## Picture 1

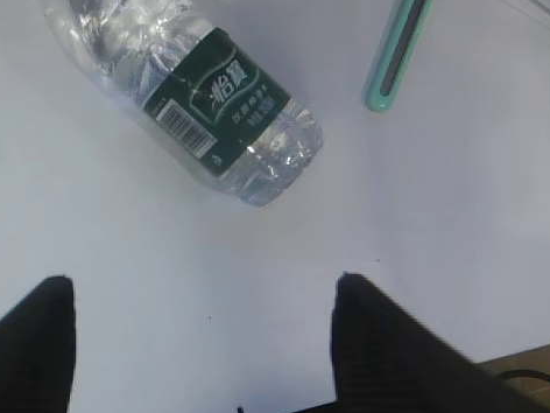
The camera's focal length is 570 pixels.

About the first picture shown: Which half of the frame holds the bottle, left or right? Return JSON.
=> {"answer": "left"}
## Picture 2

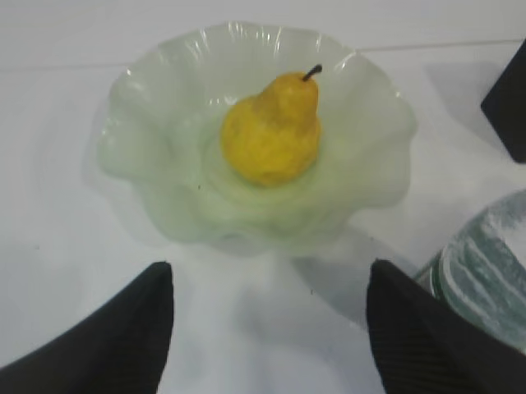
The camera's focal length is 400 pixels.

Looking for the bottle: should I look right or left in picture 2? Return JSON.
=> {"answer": "right"}
